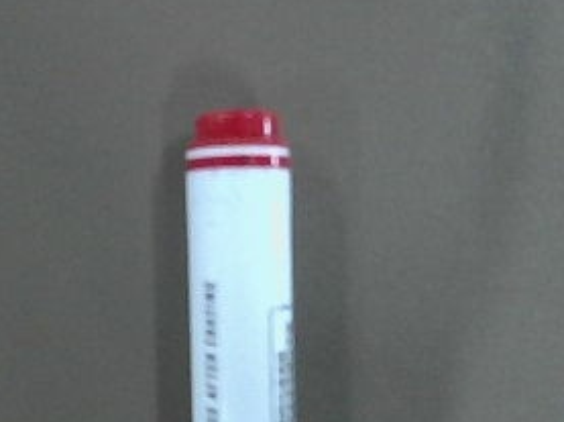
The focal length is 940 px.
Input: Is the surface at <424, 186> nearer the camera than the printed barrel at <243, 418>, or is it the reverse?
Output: The printed barrel at <243, 418>.
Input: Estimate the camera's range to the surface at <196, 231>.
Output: ~13.3 cm.
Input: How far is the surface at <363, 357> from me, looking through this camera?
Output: ~15.3 cm.
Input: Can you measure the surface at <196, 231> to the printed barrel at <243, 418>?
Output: ~2.7 cm.
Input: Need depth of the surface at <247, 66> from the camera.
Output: ~15.2 cm.
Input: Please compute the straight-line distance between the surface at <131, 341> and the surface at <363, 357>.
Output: ~3.7 cm.
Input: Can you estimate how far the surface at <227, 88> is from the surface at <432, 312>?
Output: ~4.9 cm.
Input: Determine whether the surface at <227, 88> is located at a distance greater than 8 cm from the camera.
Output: Yep.
